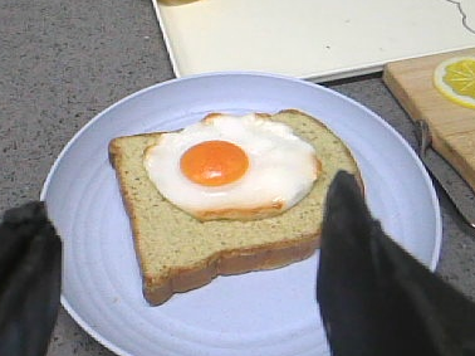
What would you say the width of the egg-topped sandwich near (x=233, y=195) is (centimeters)? Roughly is fine. Number only.

14

Please tell me the depth of the egg-topped sandwich near (x=233, y=195) as seen from the camera. In centimeters, please. Roughly is fine. Number only.

35

Please report the distance between the lens and the round light-blue plate near (x=102, y=303). In centimeters, please. Roughly is fine. Number only.

32

Can you estimate how far the round light-blue plate near (x=102, y=303) is from the egg-topped sandwich near (x=233, y=195) (centimeters)? Roughly is fine. Number only.

9

